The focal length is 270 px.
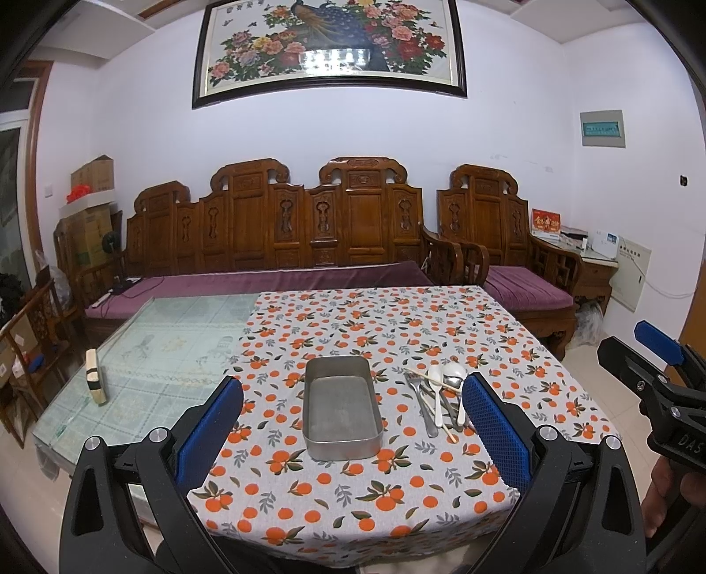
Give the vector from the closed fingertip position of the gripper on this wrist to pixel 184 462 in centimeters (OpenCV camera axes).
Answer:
(-5.0, 1.3, -7.2)

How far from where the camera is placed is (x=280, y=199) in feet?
4.92

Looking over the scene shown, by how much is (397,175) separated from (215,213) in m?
1.15

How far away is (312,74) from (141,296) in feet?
5.43

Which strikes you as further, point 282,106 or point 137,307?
point 282,106

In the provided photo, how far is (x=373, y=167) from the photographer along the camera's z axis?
146.6 cm

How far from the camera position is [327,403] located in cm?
48.2

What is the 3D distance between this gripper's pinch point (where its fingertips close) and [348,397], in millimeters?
395

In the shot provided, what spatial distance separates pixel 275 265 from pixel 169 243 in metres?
0.80

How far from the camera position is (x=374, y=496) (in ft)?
1.01

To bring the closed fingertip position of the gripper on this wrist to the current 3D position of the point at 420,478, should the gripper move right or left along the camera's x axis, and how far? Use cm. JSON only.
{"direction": "right", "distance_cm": 10.1}

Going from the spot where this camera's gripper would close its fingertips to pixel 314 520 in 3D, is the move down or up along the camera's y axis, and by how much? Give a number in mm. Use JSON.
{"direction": "down", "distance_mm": 258}

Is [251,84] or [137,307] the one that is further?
[251,84]

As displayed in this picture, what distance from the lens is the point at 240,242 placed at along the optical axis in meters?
1.53

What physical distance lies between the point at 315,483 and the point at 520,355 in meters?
0.56

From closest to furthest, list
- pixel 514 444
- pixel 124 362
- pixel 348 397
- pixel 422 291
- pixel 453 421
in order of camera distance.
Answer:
pixel 514 444 < pixel 453 421 < pixel 348 397 < pixel 124 362 < pixel 422 291

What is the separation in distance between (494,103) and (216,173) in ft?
6.25

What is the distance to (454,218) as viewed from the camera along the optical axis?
61.24 inches

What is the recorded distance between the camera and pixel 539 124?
132.3 centimetres

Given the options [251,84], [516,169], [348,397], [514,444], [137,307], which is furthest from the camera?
[516,169]

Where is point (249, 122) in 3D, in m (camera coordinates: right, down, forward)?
(-0.643, -1.103, 1.335)

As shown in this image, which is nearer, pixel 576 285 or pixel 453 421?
pixel 453 421

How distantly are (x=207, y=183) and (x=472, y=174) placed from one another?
1705mm

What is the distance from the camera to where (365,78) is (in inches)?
49.06

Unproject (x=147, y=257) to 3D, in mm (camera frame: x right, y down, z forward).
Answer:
(-1458, -308, 1511)

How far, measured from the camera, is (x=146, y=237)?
1484 mm

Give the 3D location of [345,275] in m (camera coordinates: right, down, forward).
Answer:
(-0.035, -0.132, 1.423)
